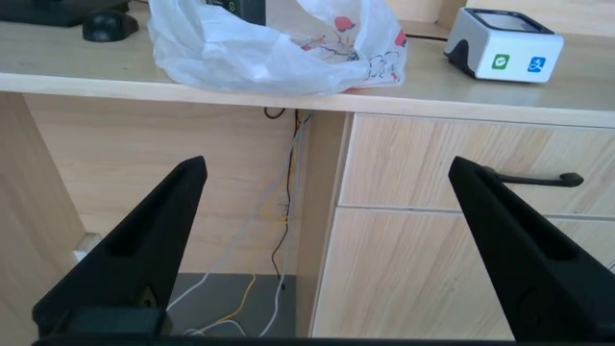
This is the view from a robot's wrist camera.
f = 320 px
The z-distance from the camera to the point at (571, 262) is 0.08 m.
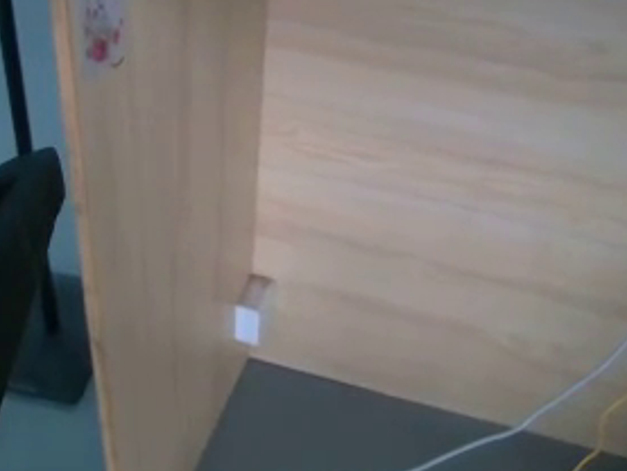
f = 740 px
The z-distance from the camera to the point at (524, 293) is 1.13 m.
